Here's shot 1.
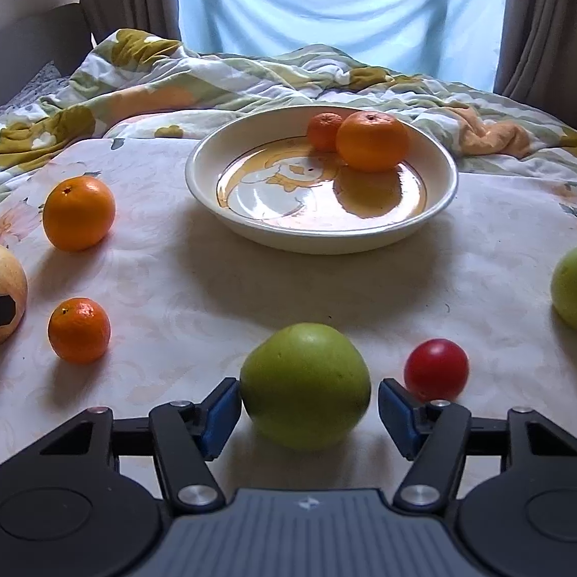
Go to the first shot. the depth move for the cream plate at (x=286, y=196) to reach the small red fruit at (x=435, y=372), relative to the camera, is closer
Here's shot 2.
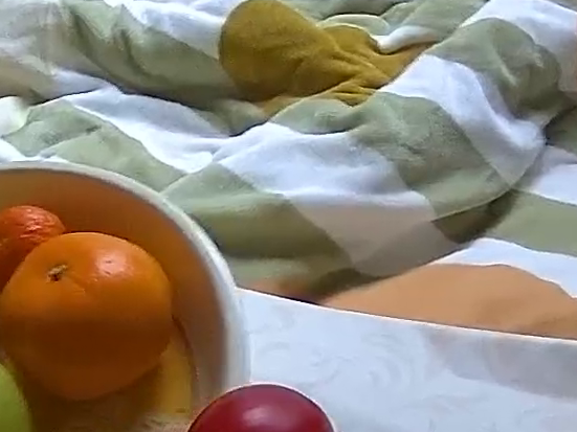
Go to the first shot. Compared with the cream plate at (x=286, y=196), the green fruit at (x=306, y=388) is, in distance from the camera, closer.
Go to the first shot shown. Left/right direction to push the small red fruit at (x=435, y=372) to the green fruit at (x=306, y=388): left.
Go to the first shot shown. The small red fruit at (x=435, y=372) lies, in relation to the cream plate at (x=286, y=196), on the right side of it in the image.
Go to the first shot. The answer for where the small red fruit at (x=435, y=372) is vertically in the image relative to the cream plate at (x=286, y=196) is down.
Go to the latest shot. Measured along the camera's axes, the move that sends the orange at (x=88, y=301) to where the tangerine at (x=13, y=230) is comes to 3.7 centimetres to the left, 2.4 centimetres up and 4.0 centimetres forward.
